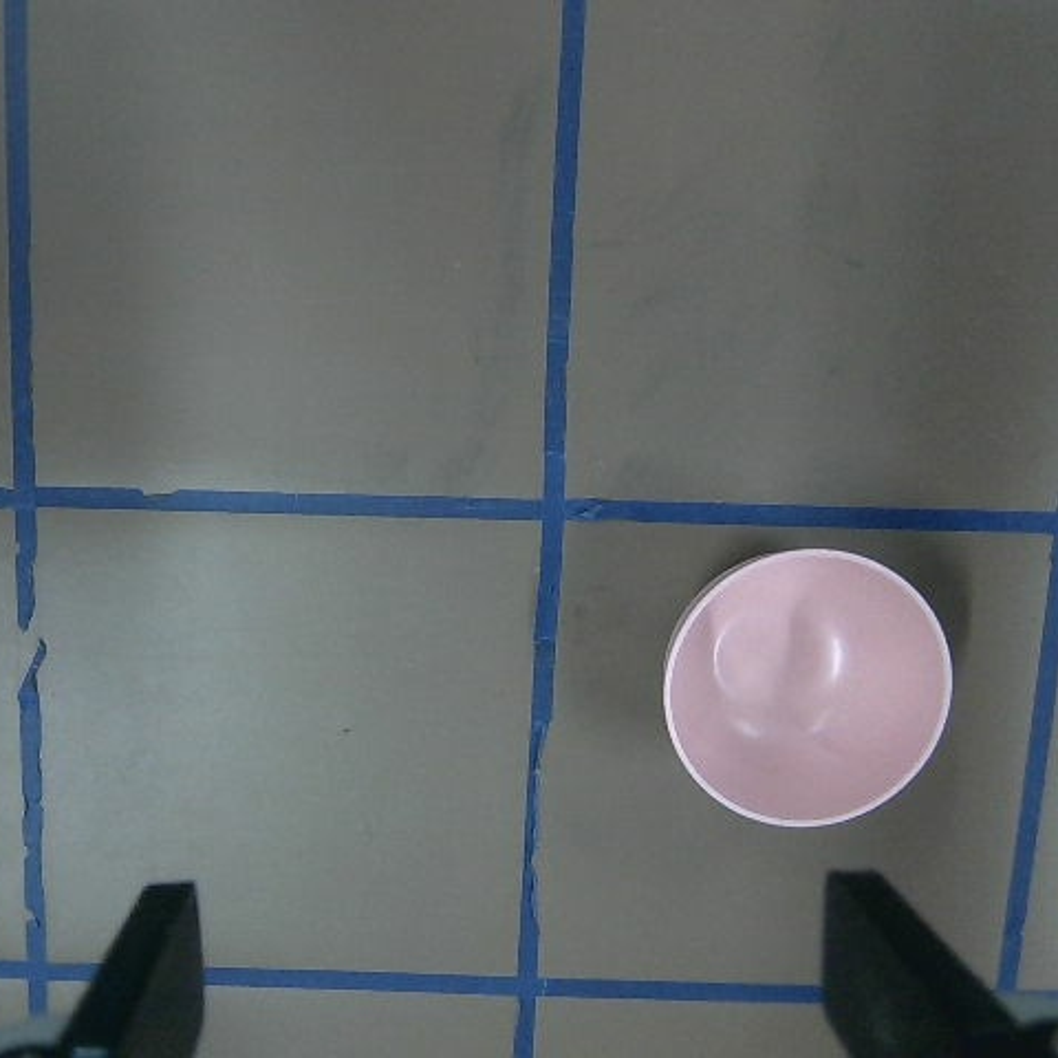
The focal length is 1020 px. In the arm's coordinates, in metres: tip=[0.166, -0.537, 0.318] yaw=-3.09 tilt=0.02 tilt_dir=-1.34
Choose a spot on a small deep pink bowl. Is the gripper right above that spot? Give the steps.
Small deep pink bowl: at (810, 673)
Where the gripper would land: (465, 601)
Error right in the picture ≈ 0.159 m
Error up in the picture ≈ -0.037 m
Picture right, in the arm's axes = (cos(yaw), sin(yaw)) = (cos(-3.09), sin(-3.09)) = (-0.999, -0.052)
Picture up, in the arm's axes = (-sin(yaw), cos(yaw)) = (0.052, -0.999)
Move = error right * picture right + error up * picture up = 0.159 * (-0.999, -0.052) + (-0.037) * (0.052, -0.999) = (-0.161, 0.029) m
New position = tip + move = (0.166, -0.537) + (-0.161, 0.029) = (0.005, -0.508) m
Length of the move = sqrt((-0.161)^2 + 0.029^2) = 0.164 m
Lined up (within 0.02 m)? 0.164 >= 0.02, so no
